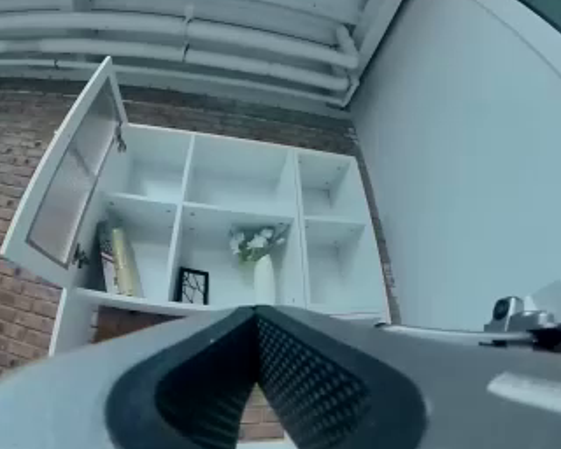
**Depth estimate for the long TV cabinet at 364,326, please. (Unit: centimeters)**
Long TV cabinet not found

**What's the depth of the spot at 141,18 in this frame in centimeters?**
95.6 cm

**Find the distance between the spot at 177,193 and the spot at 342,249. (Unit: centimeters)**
74.1 cm

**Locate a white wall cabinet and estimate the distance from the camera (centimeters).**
237,176, 117.5 cm

